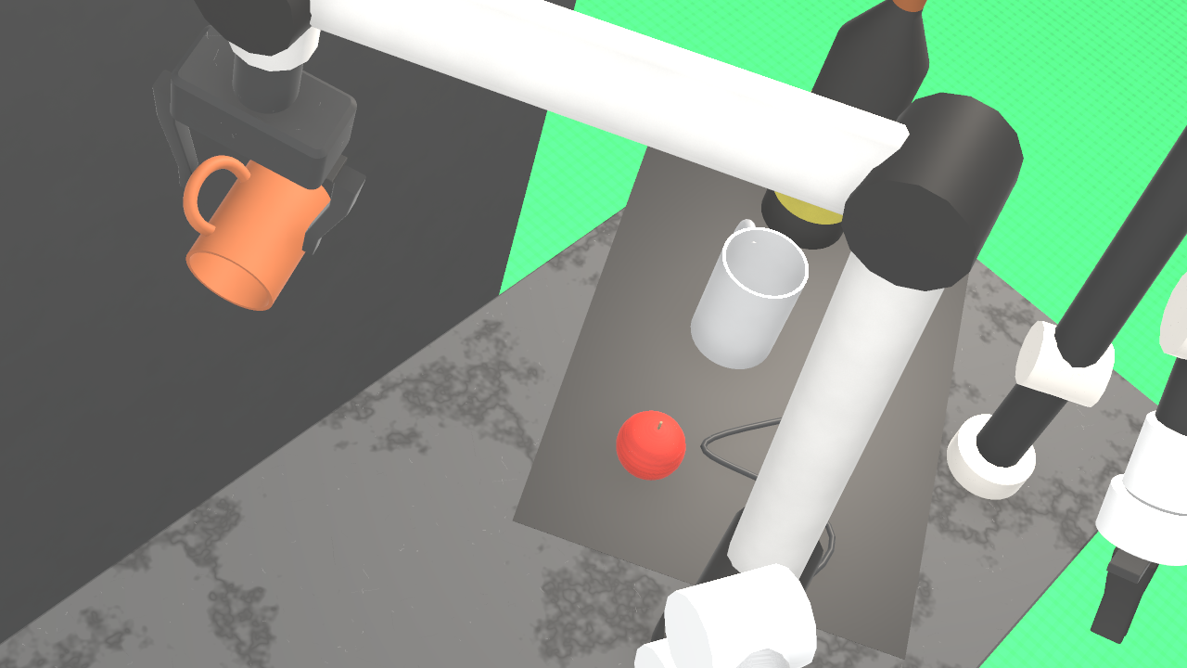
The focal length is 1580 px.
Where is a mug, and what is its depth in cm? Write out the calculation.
Location: (744, 314)
Opposite edges: (715, 363), (780, 232)
Apparent size = sqrt((780 - 715)^2 + (363 - 232)^2) = 146 px
Real size: about 13.5 cm
Distance from the camera = focal length * real size / apparent size = 1580 * 13.5 / 146 = 146.1 cm
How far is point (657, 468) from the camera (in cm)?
134.3
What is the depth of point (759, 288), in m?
1.487
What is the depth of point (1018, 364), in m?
1.348
